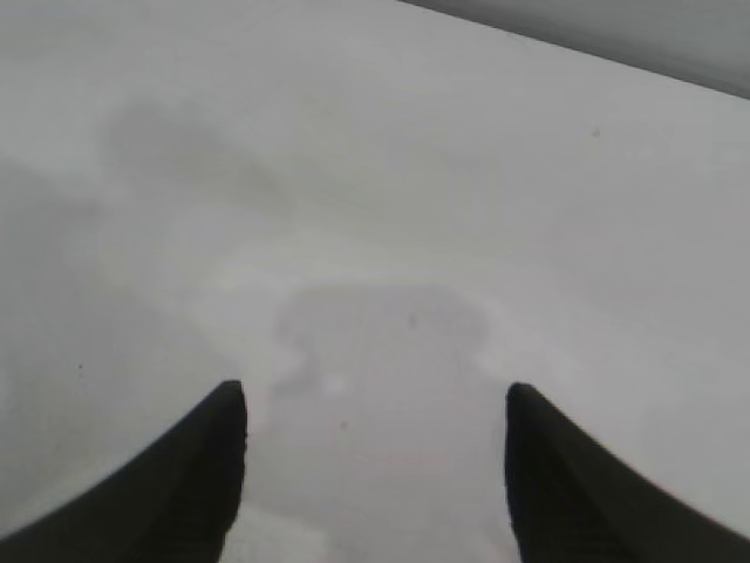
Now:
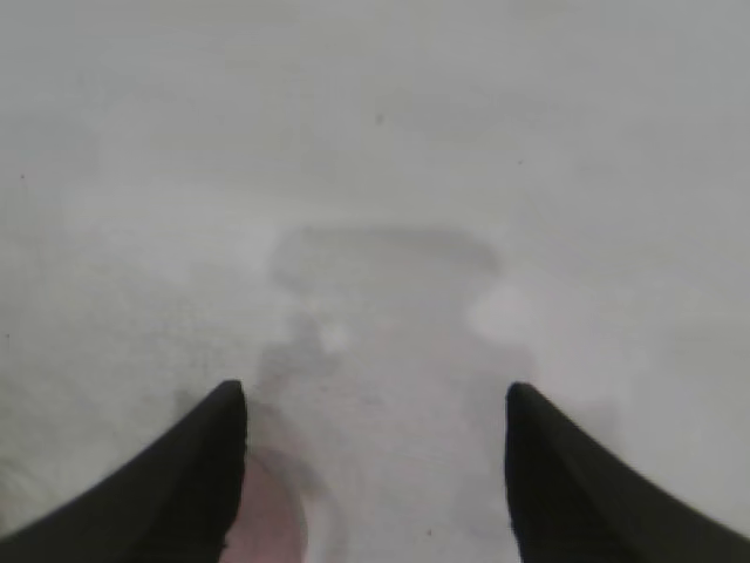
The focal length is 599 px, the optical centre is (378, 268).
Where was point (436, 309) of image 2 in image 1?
[461, 510]
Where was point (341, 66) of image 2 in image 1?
[377, 274]
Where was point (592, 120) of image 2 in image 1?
[604, 335]
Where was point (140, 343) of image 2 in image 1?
hidden
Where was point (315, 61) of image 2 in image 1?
[354, 269]
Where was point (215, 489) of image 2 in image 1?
on the gripper
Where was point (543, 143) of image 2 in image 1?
[560, 354]
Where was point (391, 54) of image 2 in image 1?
[423, 265]
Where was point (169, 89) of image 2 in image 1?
[221, 290]
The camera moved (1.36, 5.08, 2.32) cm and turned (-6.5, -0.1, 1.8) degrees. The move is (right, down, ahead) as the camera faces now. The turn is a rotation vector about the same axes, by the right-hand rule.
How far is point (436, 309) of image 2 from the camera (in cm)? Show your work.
Match in image 1: (461, 510)
Lens distortion: small
Without the rotation = (461, 510) rotated by (6.5, 0.1, -1.8) degrees = (465, 432)
Shift in y = 432 - 309 = 123 px
Pixels from centre = 432 - 268 = 164 px
Depth = (focal length * move down - pixels from centre * move ahead) / shift = (599 * 5.08 - 164 * 2.32) / 123 = (3042.92 - 380.48) / 123 = 2662.44 / 123 = 21.6 cm
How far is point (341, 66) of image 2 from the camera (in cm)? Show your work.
Match in image 1: (377, 274)
Lens distortion: small
Without the rotation = (377, 274) rotated by (6.5, 0.1, -1.8) degrees = (377, 206)
Shift in y = 206 - 66 = 140 px
Pixels from centre = 206 - 268 = -62 px
Depth = (focal length * move down - pixels from centre * move ahead) / shift = (599 * 5.08 - (-62) * 2.32) / 140 = (3042.92 - (-143.84)) / 140 = 3186.76 / 140 = 22.8 cm
